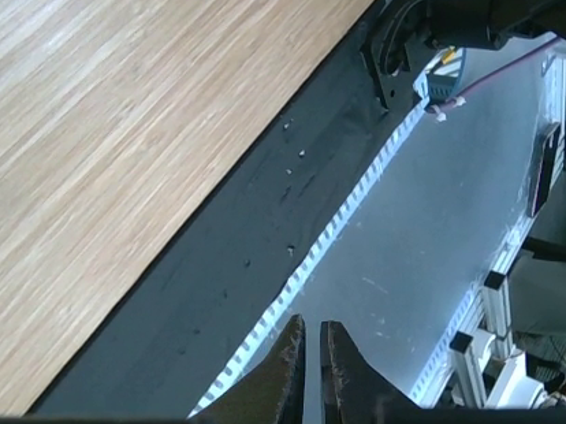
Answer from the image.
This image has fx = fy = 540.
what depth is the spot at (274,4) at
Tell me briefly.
34 cm, roughly.

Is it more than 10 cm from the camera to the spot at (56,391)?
yes

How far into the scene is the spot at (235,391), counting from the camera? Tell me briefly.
Around 9 cm.

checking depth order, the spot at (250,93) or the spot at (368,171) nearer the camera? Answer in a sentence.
The spot at (250,93) is closer to the camera.

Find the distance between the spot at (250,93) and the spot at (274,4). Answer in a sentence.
They're about 5 cm apart.

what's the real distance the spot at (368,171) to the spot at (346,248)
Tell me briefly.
Around 7 cm, point to point.

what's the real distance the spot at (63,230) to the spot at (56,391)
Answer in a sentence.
It's about 9 cm.

